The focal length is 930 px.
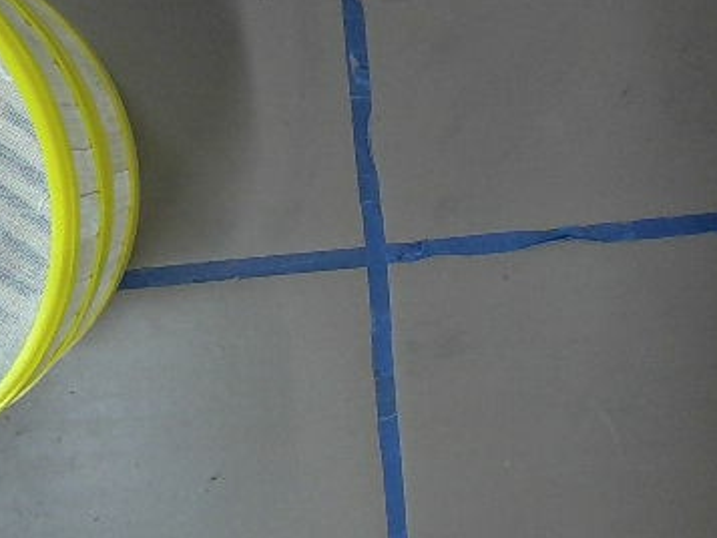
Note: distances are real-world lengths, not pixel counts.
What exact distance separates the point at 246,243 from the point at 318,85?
0.275ft

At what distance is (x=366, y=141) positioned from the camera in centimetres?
45.4

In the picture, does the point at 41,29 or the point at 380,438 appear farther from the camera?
the point at 380,438

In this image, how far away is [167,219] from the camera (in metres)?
0.457

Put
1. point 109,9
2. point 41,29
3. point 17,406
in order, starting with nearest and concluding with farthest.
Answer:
point 41,29, point 109,9, point 17,406

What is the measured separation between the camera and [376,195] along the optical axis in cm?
45.8

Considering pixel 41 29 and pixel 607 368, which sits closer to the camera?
pixel 41 29

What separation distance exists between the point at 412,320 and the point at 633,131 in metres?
0.138

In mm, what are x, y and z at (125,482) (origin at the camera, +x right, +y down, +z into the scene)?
(-122, 112, 479)

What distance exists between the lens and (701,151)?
1.507 feet

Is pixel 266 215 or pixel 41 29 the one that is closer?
pixel 41 29

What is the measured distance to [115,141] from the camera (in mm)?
416

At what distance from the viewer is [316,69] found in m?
0.447

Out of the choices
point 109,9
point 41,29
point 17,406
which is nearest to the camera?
point 41,29

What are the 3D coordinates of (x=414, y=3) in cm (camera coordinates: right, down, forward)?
(2.6, -12.3, 44.4)

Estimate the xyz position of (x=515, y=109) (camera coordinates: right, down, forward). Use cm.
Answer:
(7.4, -7.5, 45.4)

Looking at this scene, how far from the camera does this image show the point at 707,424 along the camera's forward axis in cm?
48.2

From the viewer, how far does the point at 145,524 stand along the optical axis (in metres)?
0.483

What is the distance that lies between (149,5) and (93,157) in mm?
105

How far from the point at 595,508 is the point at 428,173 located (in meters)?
0.195

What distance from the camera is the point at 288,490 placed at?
0.482m

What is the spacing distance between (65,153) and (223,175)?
0.129 m

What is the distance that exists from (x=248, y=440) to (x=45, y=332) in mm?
163
